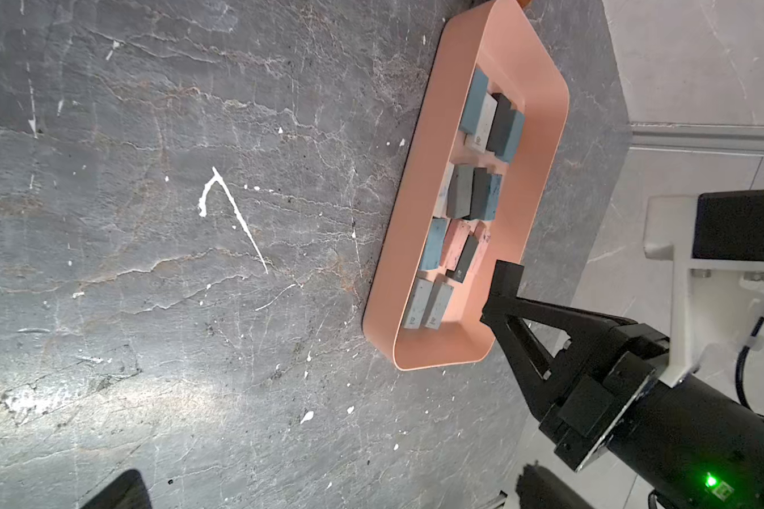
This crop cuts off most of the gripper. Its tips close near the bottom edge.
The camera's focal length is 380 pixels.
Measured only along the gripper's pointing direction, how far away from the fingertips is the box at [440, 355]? 8.8 in.
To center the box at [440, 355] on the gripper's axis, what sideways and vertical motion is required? Right by 3.9 in; down by 5.1 in.
